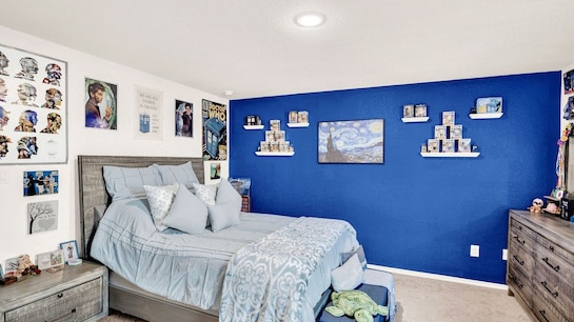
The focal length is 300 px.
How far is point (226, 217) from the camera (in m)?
2.889
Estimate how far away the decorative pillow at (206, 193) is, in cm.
312.5
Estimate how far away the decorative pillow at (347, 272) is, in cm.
239.8
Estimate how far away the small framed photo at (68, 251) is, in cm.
263.3
